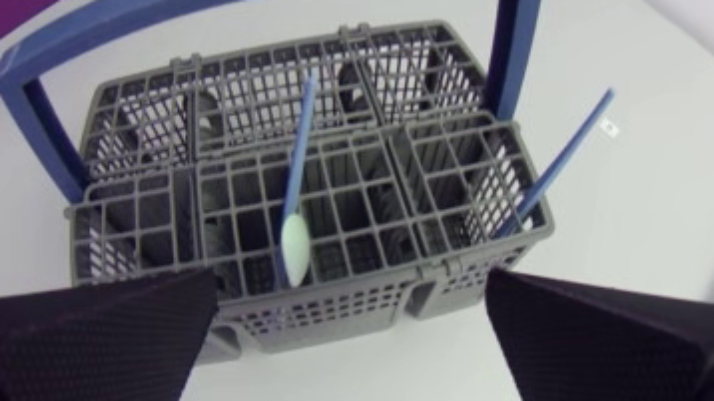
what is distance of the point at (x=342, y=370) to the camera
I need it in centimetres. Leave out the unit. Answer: 27.4
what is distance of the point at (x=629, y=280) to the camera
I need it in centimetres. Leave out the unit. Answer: 30.0
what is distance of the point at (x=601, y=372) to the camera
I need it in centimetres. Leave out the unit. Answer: 6.0
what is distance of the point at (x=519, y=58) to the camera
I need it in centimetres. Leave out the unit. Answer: 18.5
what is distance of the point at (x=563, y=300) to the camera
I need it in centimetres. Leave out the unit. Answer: 7.2
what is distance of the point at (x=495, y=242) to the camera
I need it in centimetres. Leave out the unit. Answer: 19.1
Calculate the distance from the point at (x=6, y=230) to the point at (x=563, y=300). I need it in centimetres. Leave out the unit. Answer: 41.9
